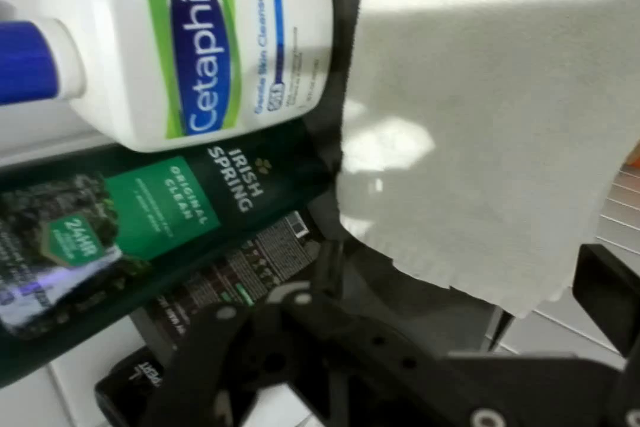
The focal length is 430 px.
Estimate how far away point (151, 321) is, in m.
0.26
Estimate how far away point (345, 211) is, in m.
0.31
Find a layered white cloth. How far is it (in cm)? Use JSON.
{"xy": [503, 149], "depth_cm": 23.3}
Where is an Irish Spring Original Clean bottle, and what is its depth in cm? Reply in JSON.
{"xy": [196, 196], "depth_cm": 24.2}
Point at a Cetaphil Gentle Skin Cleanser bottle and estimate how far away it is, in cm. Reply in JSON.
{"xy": [201, 65], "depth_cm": 21.1}
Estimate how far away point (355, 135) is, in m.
0.28
